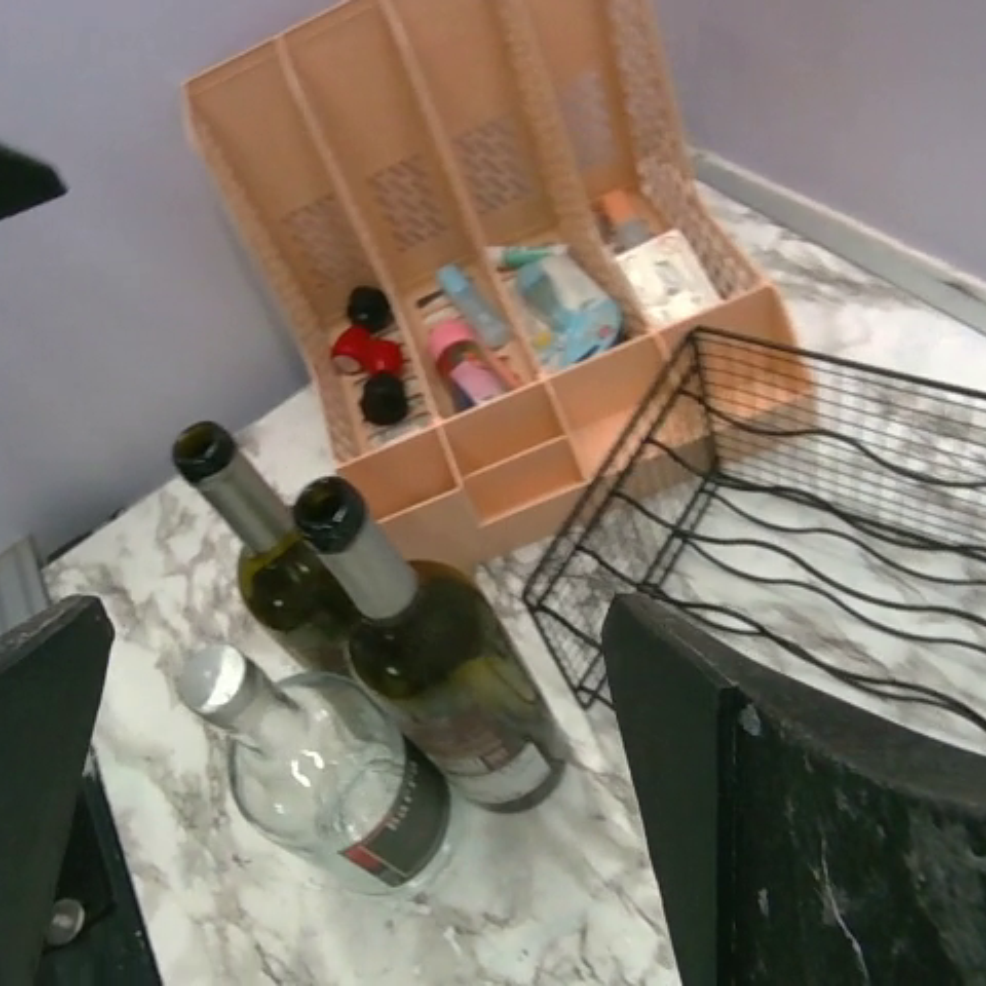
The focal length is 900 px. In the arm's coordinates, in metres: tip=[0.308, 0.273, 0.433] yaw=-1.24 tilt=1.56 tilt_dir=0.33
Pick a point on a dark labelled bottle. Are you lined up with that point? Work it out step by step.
Dark labelled bottle: at (298, 604)
Going straight down, the gripper lands: below the image
Offset right in the image ≈ -0.124 m
Offset up in the image ≈ 0.166 m
Image right, in the arm's axes = (cos(yaw), sin(yaw)) = (cos(-1.24), sin(-1.24)) = (0.325, -0.946)
Image up, in the arm's axes = (-sin(yaw), cos(yaw)) = (0.946, 0.325)
Move = offset right × image right + offset up × image up = -0.124 × (0.325, -0.946) + 0.166 × (0.946, 0.325) = (0.117, 0.171) m
Goal = tip + move = (0.308, 0.273) + (0.117, 0.171) = (0.425, 0.444) m
Distance to move = √(0.117² + 0.171²) = 0.207 m
Lined up (within 0.02 m)? 0.207 ≥ 0.02, so no
